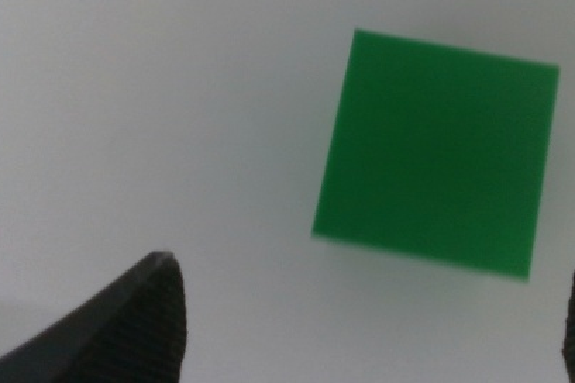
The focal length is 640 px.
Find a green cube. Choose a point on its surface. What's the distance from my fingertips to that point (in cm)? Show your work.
Where the fingertips would meet: at (371, 304), depth ≈ 11.9 cm
Green cube: at (430, 195), depth ≈ 15.7 cm
Forward = object depth - fingertip depth = 15.7 - 11.9 = 3.8 cm
Right of the fingertips ≈ 1.7 cm
Down from the fingertips ≈ -1.7 cm
Distance = √(forward² + right² + down²) = √(3.8² + 1.7² + (-1.7)²) = 4.5 cm
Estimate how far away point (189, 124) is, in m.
0.209
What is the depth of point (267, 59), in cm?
21.3
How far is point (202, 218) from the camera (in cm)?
20.3
